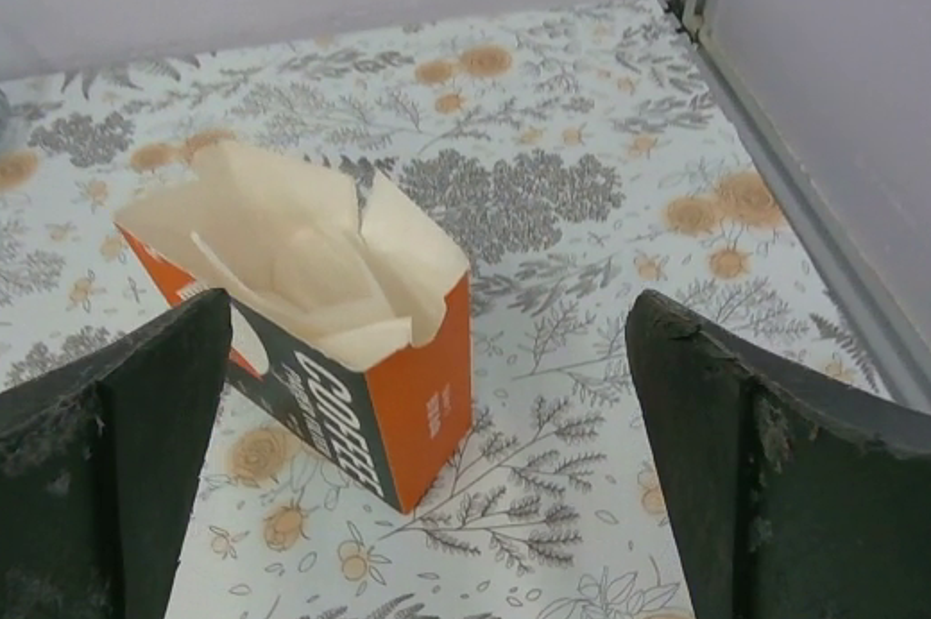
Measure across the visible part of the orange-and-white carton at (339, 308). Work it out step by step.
Actual size: about 17.2 cm
Endpoints: (195, 172), (468, 430)
Apparent size = sqrt((468 - 195)^2 + (430 - 172)^2) = 376 px
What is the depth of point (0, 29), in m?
0.552
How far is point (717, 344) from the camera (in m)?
0.109
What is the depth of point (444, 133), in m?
0.489
